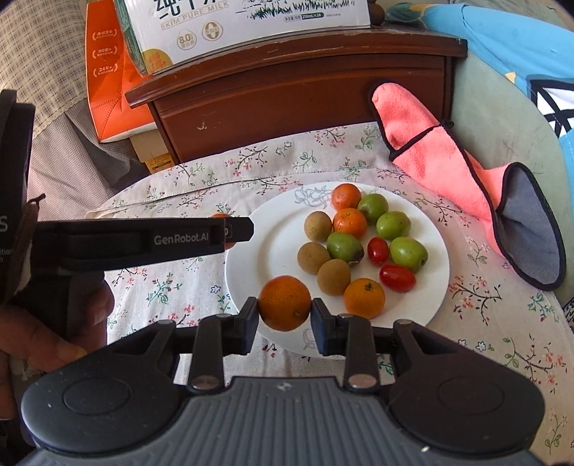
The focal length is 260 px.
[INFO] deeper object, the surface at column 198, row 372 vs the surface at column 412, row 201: the surface at column 412, row 201
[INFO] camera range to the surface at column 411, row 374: 5.6 centimeters
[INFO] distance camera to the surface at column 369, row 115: 34.3 centimeters
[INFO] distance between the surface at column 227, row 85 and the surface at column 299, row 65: 9.9 centimeters
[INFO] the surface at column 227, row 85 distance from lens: 31.2 centimeters
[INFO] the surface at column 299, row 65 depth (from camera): 29.2 centimeters
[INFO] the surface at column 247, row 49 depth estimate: 26.3 centimeters
